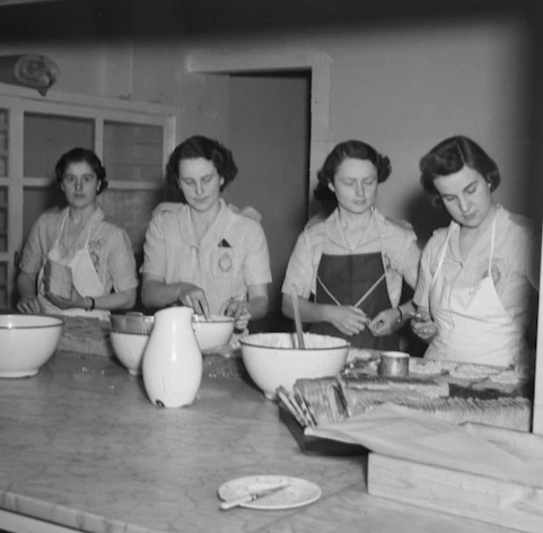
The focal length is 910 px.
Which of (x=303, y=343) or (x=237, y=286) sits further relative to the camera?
(x=237, y=286)

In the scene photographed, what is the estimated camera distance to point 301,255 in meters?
3.27

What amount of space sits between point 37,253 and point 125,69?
5.37 feet

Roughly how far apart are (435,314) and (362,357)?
54 centimetres

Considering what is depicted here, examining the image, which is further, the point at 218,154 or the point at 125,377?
the point at 218,154

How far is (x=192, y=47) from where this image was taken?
204 inches

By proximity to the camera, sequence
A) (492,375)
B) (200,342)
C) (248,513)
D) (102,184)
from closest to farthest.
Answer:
(248,513)
(492,375)
(200,342)
(102,184)

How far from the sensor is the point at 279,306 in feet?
17.4

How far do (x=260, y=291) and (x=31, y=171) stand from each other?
1704 millimetres

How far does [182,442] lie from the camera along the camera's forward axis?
1681 mm

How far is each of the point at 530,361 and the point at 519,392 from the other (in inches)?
12.6

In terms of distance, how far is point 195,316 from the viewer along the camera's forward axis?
2473mm

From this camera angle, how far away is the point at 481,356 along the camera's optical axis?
2667mm

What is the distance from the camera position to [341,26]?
15.3 ft

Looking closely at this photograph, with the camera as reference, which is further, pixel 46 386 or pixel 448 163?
pixel 448 163

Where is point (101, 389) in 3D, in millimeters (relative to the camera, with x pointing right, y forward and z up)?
(-402, 2151, -289)

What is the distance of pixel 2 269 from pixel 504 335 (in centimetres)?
255

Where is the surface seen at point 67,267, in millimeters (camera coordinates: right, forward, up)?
(-786, 3522, -2)

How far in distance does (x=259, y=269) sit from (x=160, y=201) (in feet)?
6.47

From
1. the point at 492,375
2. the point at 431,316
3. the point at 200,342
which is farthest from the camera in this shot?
the point at 431,316

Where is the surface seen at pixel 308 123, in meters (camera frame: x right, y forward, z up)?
(0.24, 5.99, 0.94)

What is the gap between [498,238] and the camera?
2695 mm

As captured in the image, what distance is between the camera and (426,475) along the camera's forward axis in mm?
1310
